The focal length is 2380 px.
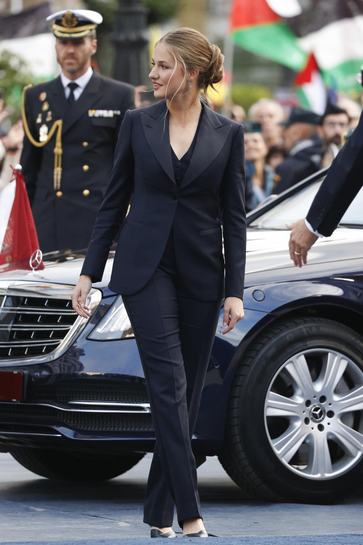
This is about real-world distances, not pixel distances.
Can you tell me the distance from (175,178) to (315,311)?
2685mm

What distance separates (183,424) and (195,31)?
53.4 inches

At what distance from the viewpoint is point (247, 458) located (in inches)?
398

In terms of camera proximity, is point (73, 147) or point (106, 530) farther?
point (73, 147)

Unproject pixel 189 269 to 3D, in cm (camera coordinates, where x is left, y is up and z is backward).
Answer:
(-3, 1, -820)

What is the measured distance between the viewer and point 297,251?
8.45 metres

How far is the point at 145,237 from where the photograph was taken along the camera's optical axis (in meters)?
8.18

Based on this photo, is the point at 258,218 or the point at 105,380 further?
the point at 258,218

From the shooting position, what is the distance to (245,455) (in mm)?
10109

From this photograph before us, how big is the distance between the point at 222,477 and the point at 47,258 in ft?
5.44

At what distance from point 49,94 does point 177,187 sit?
20.1ft

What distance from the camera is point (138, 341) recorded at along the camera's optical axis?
325 inches

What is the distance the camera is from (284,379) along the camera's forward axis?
10.4m

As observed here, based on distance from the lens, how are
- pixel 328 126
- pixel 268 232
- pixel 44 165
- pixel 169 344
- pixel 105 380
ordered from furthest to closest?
1. pixel 328 126
2. pixel 44 165
3. pixel 268 232
4. pixel 105 380
5. pixel 169 344

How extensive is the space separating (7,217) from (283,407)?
7.79 ft

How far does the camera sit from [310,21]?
30.6 meters

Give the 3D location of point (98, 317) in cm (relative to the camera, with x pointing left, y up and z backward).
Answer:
(35, -19, -1003)

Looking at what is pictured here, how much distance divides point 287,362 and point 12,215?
215cm

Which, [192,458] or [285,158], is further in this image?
[285,158]

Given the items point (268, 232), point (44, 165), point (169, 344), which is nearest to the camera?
point (169, 344)

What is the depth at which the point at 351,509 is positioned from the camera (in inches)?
411

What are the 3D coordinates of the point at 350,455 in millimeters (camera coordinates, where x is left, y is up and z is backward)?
(-744, -809, -10492)

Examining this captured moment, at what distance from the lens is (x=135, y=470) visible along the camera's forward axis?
13023 mm
